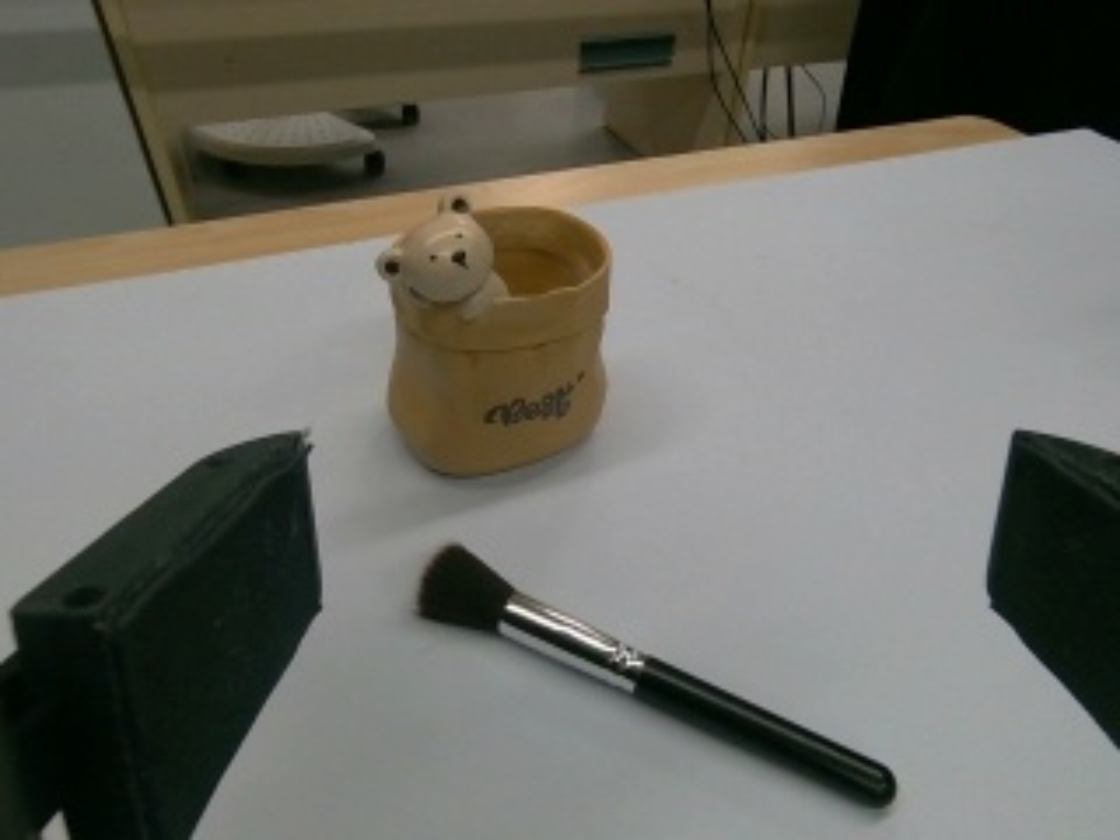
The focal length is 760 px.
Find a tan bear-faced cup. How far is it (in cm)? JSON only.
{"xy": [502, 351], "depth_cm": 25.0}
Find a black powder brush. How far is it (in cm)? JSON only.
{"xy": [656, 673], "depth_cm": 21.8}
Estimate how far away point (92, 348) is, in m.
0.337
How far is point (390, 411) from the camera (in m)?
0.293
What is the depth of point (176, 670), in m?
0.064
